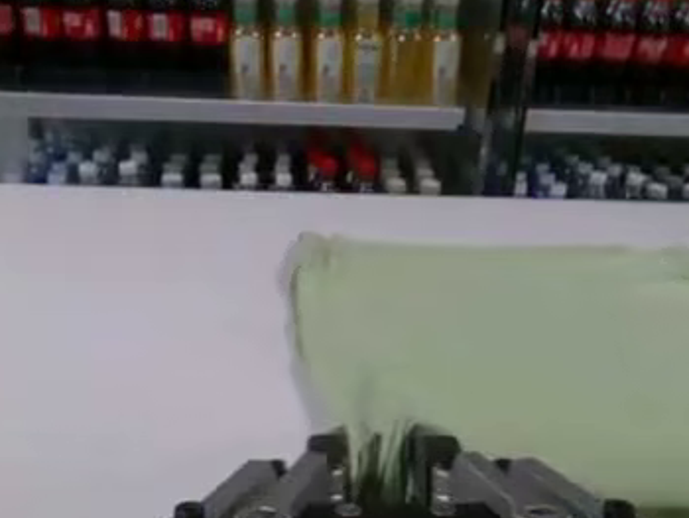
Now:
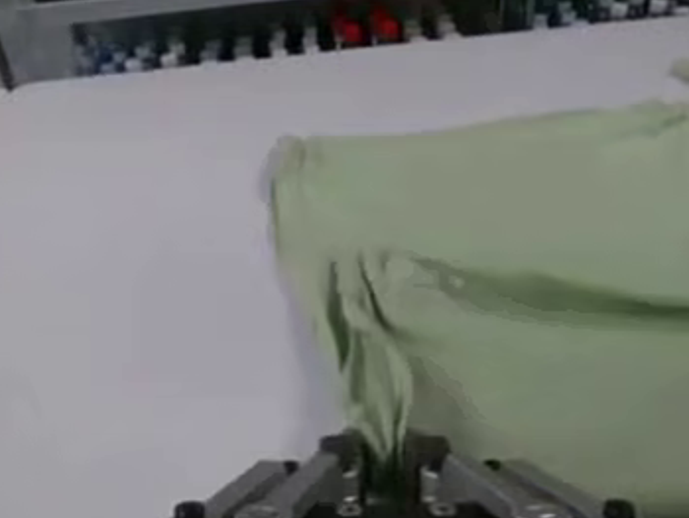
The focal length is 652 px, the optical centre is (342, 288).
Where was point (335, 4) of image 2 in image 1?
[312, 136]
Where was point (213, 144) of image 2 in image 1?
[161, 295]
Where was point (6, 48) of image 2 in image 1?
out of view
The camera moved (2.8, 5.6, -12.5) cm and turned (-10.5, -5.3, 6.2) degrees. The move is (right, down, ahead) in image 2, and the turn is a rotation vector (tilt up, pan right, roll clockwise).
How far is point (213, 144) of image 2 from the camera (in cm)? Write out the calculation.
In image 1: (161, 295)
Lens distortion: small
Without the rotation = (161, 295) rotated by (10.5, 5.3, -6.2) degrees = (218, 192)
Parallax in y = 192 − 144 = 48 px
Pixels from centre = 192 − 288 = -96 px
Depth = (focal length × move down − pixels from centre × move ahead) ÷ parallax = (652 × 5.6 − (-96) × (-12.5)) ÷ 48 = (3651.2 − 1200) ÷ 48 = 2451.2 ÷ 48 = 51.1 cm
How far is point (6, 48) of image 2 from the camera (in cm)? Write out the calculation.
In image 1: out of view, so can't triangulate
Estimated depth ≈ 121.9 cm
